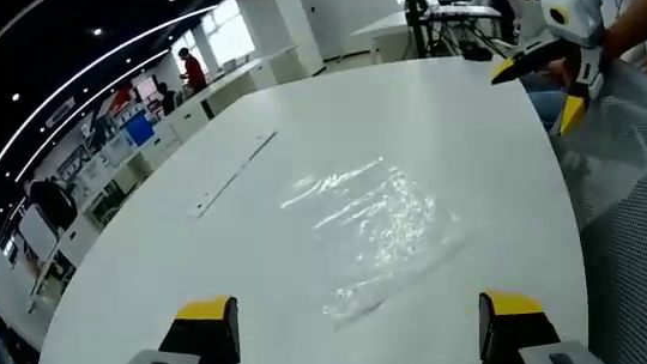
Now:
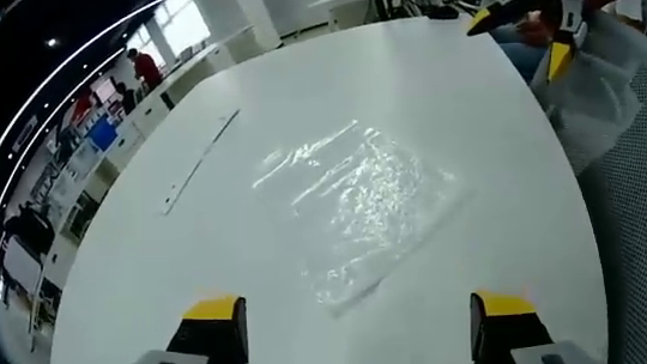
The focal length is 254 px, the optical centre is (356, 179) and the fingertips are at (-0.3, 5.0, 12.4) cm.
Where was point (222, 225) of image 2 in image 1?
[248, 237]
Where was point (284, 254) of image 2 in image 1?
[301, 270]
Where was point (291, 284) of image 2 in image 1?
[304, 297]
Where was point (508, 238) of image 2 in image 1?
[501, 279]
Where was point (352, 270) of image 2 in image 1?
[358, 292]
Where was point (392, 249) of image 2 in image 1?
[395, 278]
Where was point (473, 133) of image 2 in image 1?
[486, 179]
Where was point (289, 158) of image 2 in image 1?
[318, 186]
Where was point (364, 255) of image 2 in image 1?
[371, 280]
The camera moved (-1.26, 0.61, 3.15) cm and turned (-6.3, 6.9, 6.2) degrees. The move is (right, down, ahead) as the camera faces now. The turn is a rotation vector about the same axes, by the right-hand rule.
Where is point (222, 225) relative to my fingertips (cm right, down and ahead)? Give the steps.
Same point in image 1: (248, 237)
Lens distortion: too large to triangulate
Depth: about 29.6 cm
Right of the camera: about -17.6 cm
Down from the camera: about 6.0 cm
Offset = (right, down, depth) - fingertips = (-17.6, 6.0, 29.6) - (-0.3, 5.0, 12.4) = (-17.3, 1.0, 17.2) cm
Between the fingers? no
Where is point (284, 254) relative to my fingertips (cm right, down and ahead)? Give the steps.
Same point in image 1: (301, 270)
Lens distortion: small
Without the rotation = (301, 270) rotated by (6.3, -6.9, -6.2) degrees = (279, 249)
Disparity in x = 279 - 284 = -5 px, too small to triangulate
Depth: about 24.1 cm
Right of the camera: about -7.2 cm
Down from the camera: about 7.5 cm
Offset = (right, down, depth) - fingertips = (-7.2, 7.5, 24.1) - (-0.3, 5.0, 12.4) = (-6.9, 2.5, 11.7) cm
Between the fingers? no
